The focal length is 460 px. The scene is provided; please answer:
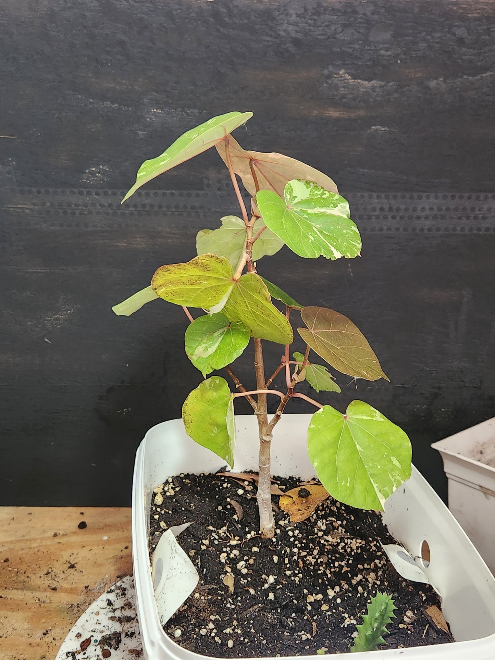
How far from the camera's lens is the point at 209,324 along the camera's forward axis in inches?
21.3

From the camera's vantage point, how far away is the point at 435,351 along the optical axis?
1.01 meters

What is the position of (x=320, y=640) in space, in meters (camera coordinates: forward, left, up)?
(0.53, -0.08, -0.36)

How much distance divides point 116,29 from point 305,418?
76 centimetres

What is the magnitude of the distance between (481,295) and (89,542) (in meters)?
0.94

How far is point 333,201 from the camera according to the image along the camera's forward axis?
0.47m

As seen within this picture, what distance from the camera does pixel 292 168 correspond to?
539 millimetres

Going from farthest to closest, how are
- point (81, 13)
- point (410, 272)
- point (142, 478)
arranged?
point (410, 272) > point (81, 13) > point (142, 478)

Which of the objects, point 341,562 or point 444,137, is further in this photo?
point 444,137

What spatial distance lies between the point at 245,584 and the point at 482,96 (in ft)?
2.98

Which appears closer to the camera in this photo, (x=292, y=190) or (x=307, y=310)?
(x=292, y=190)

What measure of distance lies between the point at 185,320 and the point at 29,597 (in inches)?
22.0

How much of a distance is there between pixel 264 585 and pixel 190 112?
0.78 m

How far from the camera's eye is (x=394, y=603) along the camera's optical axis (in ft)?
1.89

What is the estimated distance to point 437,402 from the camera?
104 cm

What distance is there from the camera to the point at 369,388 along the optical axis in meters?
1.03

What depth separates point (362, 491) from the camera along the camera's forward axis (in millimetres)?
491

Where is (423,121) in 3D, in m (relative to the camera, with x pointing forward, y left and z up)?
(0.87, -0.33, 0.39)

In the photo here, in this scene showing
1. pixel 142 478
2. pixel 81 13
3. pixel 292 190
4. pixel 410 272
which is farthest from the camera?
pixel 410 272

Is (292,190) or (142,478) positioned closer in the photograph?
(292,190)

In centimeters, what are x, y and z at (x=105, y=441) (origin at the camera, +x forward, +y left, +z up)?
(104, 32, -25)

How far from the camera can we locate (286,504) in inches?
28.5

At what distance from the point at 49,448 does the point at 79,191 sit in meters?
0.57
